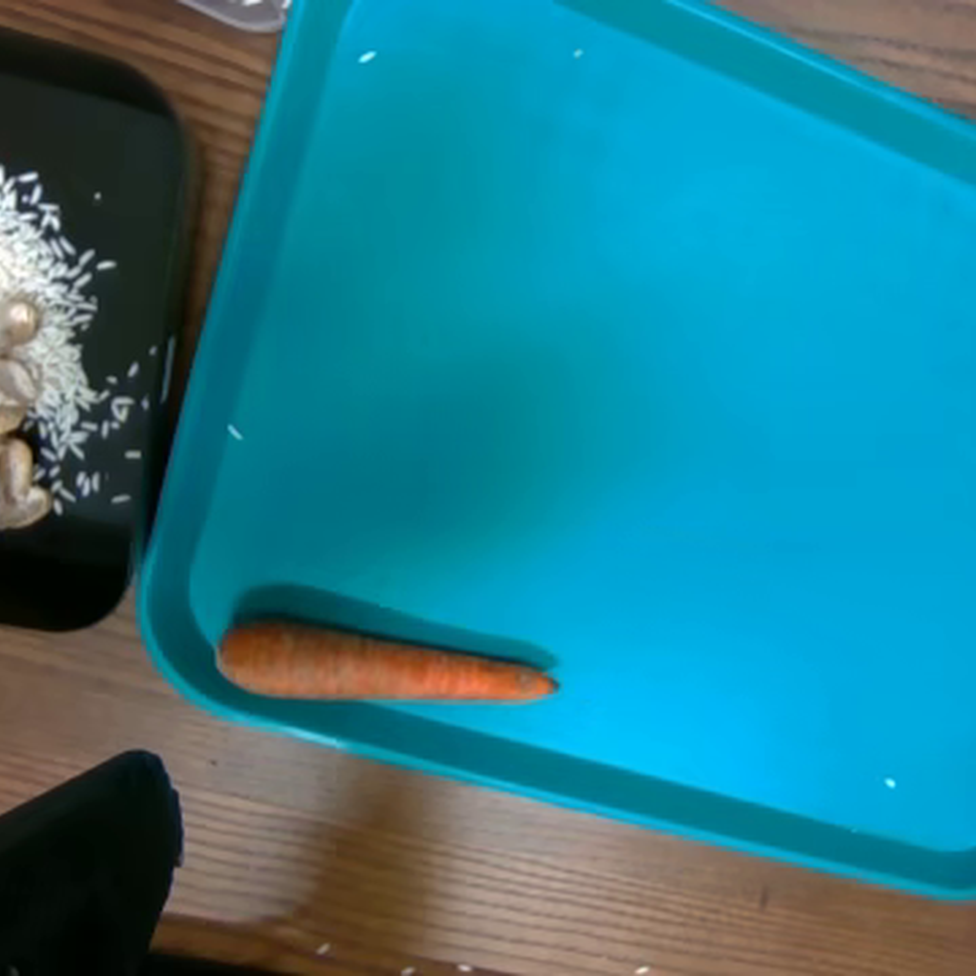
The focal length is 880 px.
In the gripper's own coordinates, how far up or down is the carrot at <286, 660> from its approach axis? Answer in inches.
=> 5.1 in down.
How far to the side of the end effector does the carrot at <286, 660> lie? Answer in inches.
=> 4.6 in left.
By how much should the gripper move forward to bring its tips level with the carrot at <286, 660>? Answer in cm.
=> 19.7 cm.
